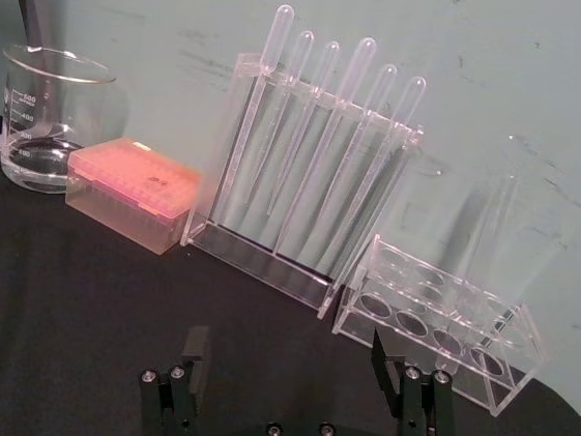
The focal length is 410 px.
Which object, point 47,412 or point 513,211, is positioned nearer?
point 47,412

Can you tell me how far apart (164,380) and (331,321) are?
0.854ft

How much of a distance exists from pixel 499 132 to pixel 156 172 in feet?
1.01

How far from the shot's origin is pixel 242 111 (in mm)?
391

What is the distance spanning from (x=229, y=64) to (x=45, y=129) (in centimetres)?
17.7

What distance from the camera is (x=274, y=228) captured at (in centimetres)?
43.6

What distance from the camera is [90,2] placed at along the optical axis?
39.8 centimetres

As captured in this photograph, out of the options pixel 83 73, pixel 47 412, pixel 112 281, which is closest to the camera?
pixel 47 412

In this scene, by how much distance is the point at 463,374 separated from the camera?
372 mm

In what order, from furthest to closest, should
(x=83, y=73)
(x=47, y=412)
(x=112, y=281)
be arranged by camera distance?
1. (x=83, y=73)
2. (x=112, y=281)
3. (x=47, y=412)

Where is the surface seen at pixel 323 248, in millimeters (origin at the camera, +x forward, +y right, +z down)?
(429, 34, 31)

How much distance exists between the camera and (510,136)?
0.35 metres

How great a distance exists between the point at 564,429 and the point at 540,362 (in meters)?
0.08

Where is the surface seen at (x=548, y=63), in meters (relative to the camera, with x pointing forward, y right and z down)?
(0.321, 0.200, -0.120)

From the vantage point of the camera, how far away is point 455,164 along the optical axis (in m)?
0.37

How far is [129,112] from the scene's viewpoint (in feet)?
1.42

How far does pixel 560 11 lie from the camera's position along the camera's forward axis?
1.005 feet

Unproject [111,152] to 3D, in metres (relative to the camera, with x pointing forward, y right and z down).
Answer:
(0.388, -0.175, -0.064)

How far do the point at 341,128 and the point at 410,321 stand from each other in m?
0.19

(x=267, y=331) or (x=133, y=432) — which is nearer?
(x=133, y=432)

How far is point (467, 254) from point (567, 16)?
0.21 m

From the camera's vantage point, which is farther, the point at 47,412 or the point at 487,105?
the point at 487,105

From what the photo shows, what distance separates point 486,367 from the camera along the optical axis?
0.39 m
